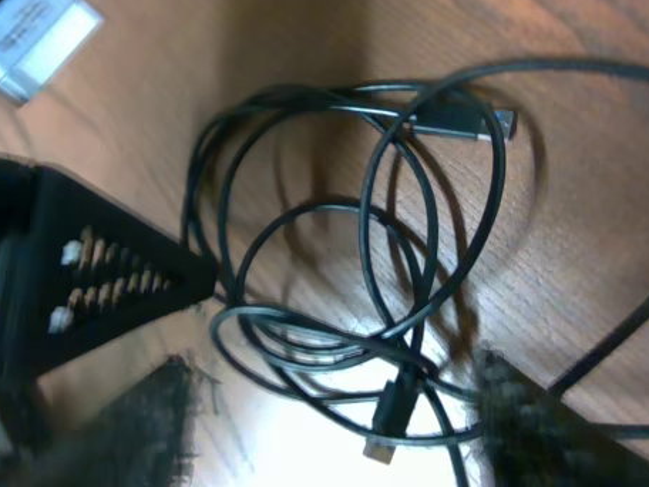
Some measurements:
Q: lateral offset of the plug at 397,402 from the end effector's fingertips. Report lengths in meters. 0.029 meters to the right.
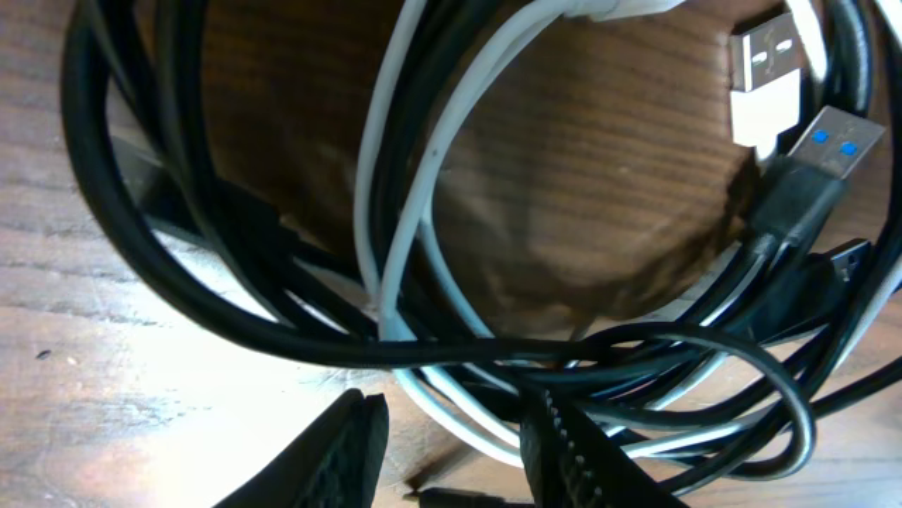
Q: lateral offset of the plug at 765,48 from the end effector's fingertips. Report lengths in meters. 0.068 meters to the right.
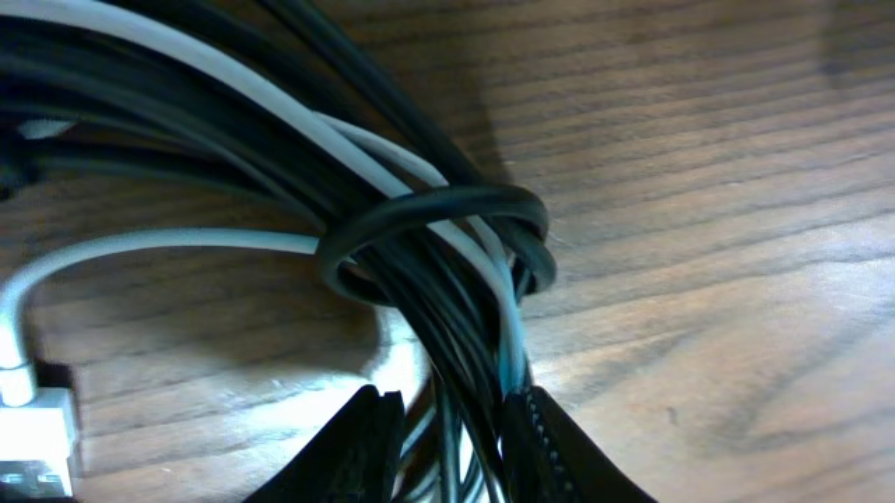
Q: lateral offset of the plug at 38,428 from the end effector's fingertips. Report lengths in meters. 0.081 meters to the left.
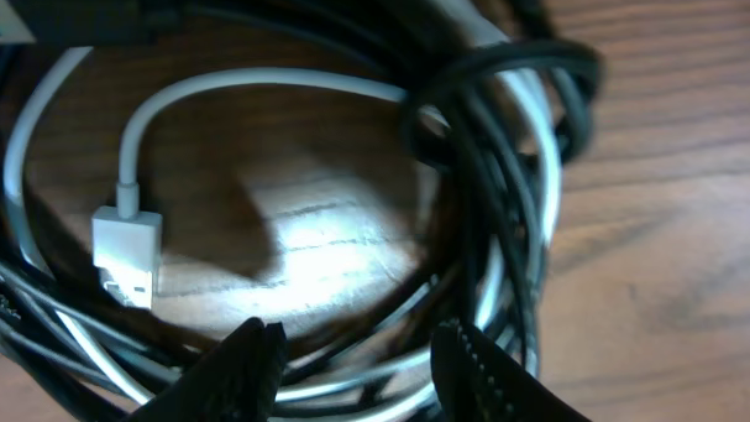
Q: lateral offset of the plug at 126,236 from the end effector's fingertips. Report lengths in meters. 0.052 meters to the left.
